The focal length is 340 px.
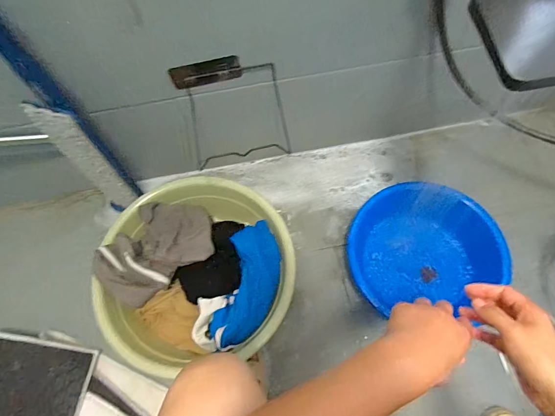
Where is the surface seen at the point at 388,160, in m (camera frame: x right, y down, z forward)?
(0.306, -0.131, 0.936)

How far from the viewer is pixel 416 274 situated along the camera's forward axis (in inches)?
31.32

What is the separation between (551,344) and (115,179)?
2.406 ft

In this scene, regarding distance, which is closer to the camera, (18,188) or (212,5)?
(212,5)

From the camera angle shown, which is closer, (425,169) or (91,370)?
(91,370)

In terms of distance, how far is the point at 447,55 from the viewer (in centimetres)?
63.9

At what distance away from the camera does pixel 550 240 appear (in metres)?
0.795

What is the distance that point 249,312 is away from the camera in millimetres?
663

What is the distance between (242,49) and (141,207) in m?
0.380

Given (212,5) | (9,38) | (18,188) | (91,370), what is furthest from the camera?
(18,188)

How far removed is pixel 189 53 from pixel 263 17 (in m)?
0.145

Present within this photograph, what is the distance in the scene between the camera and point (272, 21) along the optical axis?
0.603 m

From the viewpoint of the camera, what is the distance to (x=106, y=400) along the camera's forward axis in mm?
715

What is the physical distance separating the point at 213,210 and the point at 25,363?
487mm

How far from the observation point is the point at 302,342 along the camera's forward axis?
2.476 ft

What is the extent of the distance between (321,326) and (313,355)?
0.064 m

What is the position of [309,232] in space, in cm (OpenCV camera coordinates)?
(8.1, 6.2, 86.5)

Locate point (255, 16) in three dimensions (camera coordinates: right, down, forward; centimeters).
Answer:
(-3.9, -33.7, 59.7)

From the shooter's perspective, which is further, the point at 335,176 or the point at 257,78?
the point at 335,176

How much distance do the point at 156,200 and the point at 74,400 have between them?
442mm

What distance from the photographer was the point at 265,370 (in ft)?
2.365

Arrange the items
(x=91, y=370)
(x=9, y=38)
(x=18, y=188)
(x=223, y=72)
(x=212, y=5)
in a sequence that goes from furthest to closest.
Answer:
(x=18, y=188), (x=91, y=370), (x=223, y=72), (x=212, y=5), (x=9, y=38)

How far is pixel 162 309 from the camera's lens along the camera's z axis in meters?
0.679
